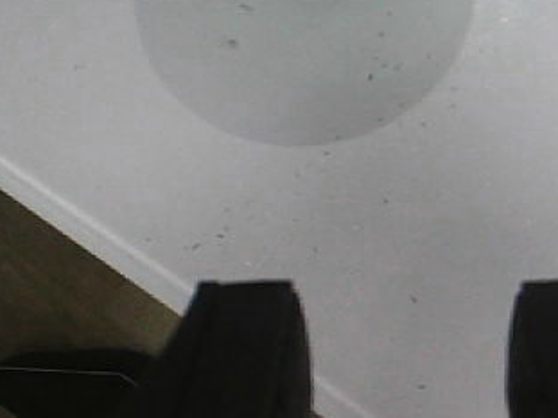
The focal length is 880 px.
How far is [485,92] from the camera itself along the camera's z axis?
0.33 m

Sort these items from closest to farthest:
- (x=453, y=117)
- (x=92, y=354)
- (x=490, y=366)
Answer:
(x=490, y=366) < (x=453, y=117) < (x=92, y=354)

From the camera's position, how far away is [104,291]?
3.831 feet

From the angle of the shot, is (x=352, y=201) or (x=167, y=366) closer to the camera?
(x=167, y=366)

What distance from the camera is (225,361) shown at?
9.7 centimetres

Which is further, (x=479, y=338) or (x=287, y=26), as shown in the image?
(x=287, y=26)

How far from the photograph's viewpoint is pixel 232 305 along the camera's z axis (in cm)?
10.7

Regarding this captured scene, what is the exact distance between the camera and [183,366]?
9.7 centimetres

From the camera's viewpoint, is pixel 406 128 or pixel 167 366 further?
pixel 406 128

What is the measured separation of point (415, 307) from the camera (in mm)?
313

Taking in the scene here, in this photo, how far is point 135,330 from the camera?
115.1cm

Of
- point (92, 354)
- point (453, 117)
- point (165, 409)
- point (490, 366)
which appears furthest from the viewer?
point (92, 354)

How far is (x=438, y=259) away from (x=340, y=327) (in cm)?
4.2

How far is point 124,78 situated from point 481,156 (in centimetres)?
14.0

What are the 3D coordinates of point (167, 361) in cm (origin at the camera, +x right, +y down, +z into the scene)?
(-1.1, 1.6, 9.8)

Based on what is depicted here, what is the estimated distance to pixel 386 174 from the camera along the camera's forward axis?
1.063ft

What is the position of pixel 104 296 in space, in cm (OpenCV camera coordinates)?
(-21.5, 10.7, 116.7)

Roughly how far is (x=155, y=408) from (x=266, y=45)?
264 mm

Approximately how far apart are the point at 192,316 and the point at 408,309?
0.22 metres

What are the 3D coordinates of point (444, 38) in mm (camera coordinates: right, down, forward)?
(63, -65, 332)

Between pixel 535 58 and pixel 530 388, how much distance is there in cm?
25.1

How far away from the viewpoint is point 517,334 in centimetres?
10.3

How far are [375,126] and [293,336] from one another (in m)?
0.23
